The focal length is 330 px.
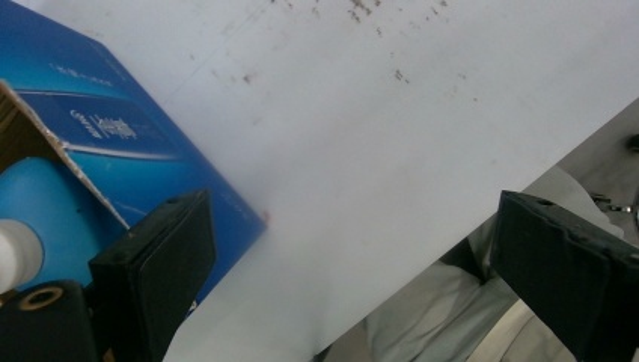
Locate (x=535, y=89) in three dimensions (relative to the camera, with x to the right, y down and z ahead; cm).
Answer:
(20.1, -8.4, 29.9)

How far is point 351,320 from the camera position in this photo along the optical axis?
13.19 inches

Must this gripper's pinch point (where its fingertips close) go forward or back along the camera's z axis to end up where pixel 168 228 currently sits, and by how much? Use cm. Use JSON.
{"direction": "back", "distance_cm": 3.9}

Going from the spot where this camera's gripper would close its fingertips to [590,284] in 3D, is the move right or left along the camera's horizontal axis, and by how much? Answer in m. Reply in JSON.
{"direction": "right", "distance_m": 0.041}

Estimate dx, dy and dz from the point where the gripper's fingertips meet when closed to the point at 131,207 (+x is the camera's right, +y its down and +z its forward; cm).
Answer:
(-11.2, 0.8, 6.4)

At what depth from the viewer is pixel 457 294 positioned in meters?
0.471

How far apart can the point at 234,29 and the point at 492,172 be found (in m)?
0.281

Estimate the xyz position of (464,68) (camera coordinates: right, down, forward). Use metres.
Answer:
(0.136, -0.104, 0.301)

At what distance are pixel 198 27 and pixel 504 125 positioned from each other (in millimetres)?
305

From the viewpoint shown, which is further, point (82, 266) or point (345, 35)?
point (345, 35)

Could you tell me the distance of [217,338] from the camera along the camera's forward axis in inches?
13.60

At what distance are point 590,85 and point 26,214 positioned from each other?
429 mm

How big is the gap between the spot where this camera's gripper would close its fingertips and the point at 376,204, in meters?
0.213

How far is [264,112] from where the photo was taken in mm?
315

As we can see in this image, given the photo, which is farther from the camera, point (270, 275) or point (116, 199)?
point (270, 275)

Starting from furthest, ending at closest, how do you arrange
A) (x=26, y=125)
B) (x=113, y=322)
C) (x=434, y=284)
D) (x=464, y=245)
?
(x=464, y=245) > (x=434, y=284) > (x=26, y=125) > (x=113, y=322)

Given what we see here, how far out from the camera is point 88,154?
17.5 centimetres

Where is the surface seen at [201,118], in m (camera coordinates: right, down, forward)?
(-0.115, -0.061, 0.319)

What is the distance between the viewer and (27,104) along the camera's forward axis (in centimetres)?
16.3

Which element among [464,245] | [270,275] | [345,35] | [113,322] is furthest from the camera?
[464,245]

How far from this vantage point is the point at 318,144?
316 millimetres

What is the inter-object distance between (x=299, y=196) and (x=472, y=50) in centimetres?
21.2

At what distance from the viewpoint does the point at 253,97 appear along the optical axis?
1.031 ft

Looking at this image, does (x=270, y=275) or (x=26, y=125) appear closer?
(x=26, y=125)

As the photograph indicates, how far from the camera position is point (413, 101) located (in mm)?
307

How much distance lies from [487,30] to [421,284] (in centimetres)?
33.7

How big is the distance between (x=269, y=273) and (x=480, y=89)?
271 millimetres
